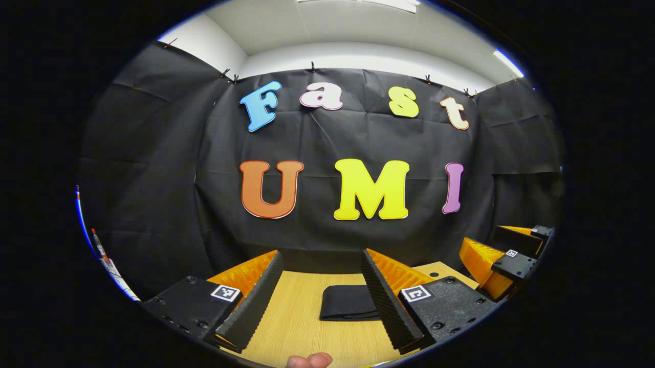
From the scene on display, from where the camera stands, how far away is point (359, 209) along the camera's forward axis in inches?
22.82

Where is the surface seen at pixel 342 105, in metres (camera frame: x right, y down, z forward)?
(0.060, -0.371, 0.574)

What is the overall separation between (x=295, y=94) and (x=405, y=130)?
19.04 inches

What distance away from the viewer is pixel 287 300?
0.550 metres

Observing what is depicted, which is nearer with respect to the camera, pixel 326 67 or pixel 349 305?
pixel 349 305

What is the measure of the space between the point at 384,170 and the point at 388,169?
0.057ft

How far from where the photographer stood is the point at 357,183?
573 mm

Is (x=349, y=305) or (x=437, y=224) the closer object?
(x=349, y=305)

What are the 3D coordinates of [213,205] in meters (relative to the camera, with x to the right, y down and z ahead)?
(-0.476, 0.086, 0.566)

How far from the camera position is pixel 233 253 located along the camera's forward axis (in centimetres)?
57.6

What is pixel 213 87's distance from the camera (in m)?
0.569

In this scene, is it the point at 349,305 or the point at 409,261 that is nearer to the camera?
the point at 349,305

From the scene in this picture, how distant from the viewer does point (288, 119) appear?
57.8 centimetres

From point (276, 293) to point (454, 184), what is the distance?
38.47 inches

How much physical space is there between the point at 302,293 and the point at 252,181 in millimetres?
579

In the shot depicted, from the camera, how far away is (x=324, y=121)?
1.874 ft

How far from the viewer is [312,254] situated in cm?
58.4
